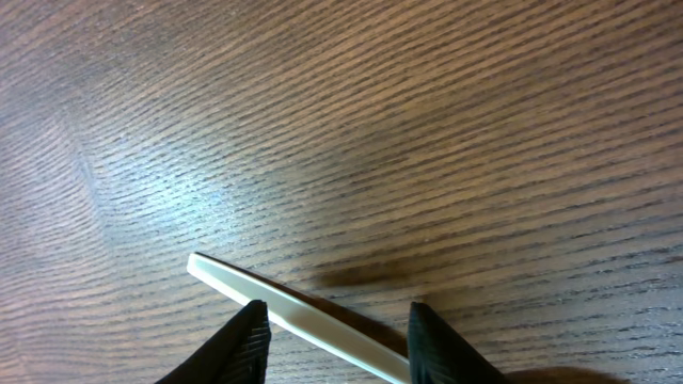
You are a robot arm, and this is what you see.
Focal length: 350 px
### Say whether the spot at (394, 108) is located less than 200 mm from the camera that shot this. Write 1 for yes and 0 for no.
1

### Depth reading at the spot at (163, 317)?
126 mm.

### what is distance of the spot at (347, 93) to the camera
96 mm.

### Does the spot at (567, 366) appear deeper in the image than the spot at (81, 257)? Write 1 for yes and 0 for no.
0

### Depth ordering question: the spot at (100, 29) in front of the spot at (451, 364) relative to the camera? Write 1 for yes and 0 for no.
0

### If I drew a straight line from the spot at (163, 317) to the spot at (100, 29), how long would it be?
104 mm.

